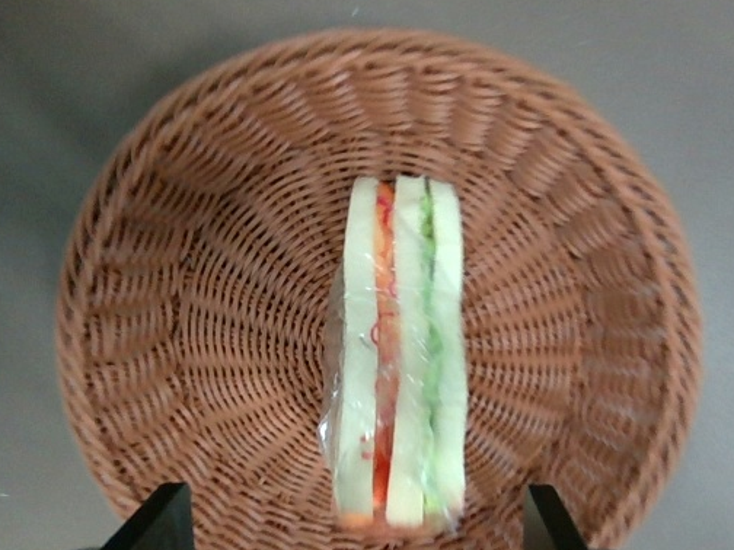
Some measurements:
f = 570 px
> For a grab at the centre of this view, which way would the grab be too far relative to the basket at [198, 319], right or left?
right
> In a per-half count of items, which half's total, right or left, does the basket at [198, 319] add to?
left
